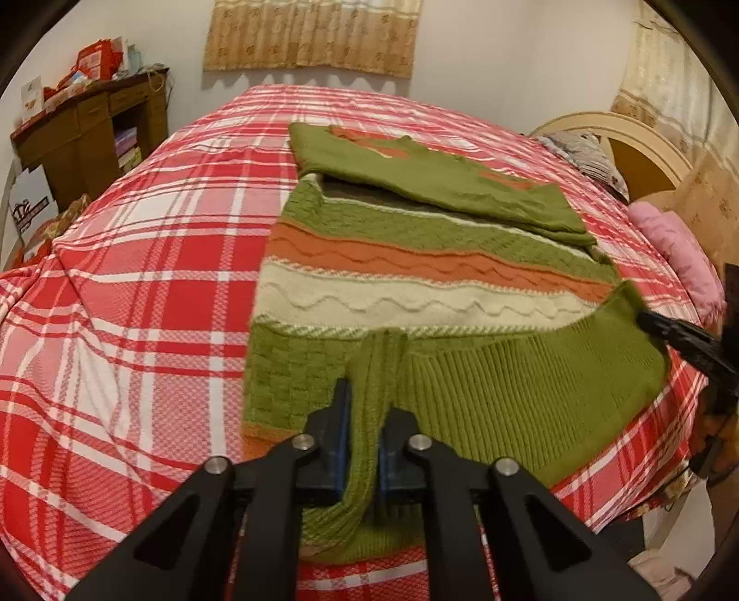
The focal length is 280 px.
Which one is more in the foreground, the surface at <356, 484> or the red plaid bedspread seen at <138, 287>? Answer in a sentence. From the camera's viewpoint, the closer of the surface at <356, 484> and the red plaid bedspread seen at <138, 287> is the surface at <356, 484>.
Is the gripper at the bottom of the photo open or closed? The gripper is nearly closed, with fabric pinched between its jaws.
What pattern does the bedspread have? Plaid
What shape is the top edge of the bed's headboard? The top edge of the headboard is curved like an arch.
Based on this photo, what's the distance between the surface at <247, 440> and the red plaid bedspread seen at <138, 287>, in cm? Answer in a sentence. As the crow flies, the surface at <247, 440> to the red plaid bedspread seen at <138, 287> is 11 cm.
